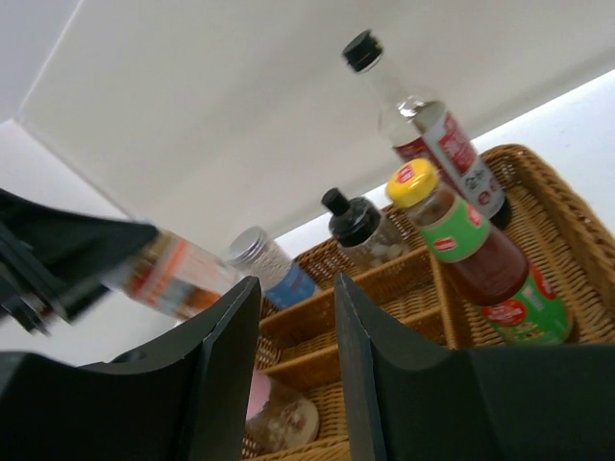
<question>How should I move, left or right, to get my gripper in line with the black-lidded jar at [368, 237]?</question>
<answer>The answer is right.</answer>
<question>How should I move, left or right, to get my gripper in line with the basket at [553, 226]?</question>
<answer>The answer is right.</answer>
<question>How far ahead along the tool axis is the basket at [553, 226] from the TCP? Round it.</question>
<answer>About 16 centimetres along the axis.</answer>
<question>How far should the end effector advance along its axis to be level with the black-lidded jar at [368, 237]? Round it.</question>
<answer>It's 18 centimetres.</answer>
